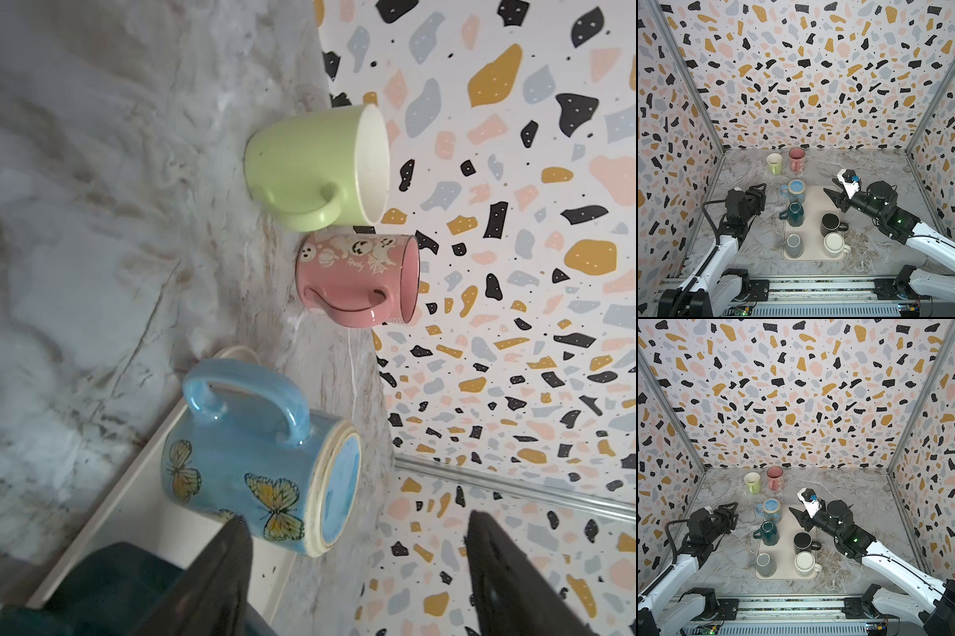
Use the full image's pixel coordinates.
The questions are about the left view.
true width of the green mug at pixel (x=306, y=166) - 4.9 inches
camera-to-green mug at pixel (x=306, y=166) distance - 10.3 inches
